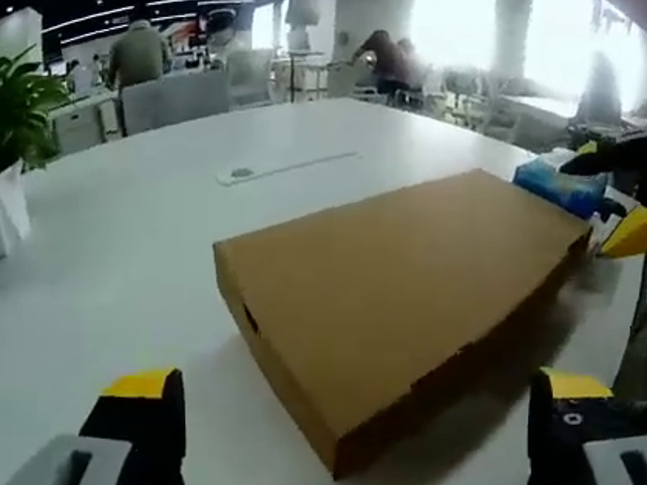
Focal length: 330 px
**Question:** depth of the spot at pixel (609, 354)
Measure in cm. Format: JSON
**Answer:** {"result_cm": 21.7}

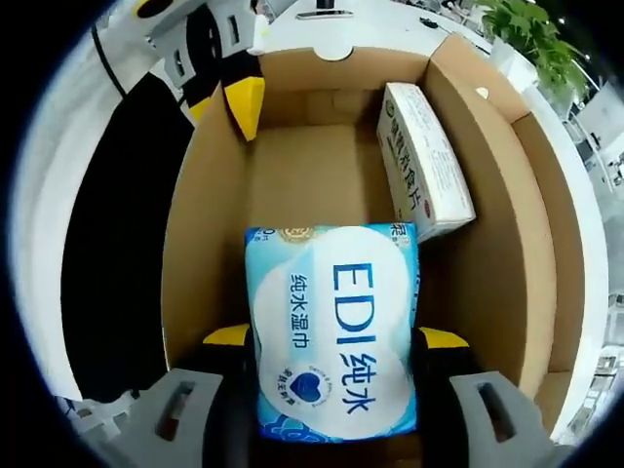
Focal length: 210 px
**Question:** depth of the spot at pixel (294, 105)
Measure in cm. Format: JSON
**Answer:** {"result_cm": 15.2}

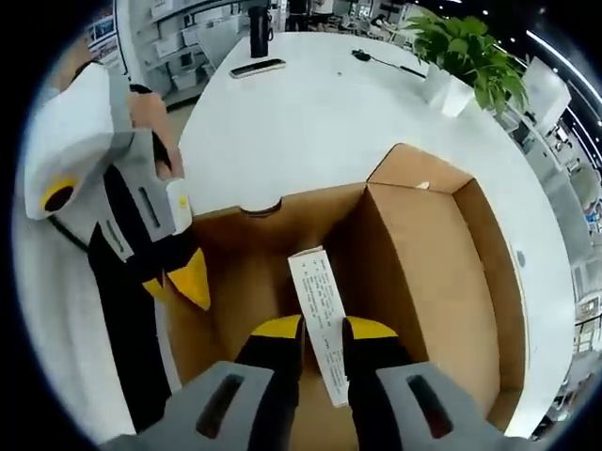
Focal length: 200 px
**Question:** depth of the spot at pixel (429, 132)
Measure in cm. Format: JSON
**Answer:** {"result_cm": 34.2}

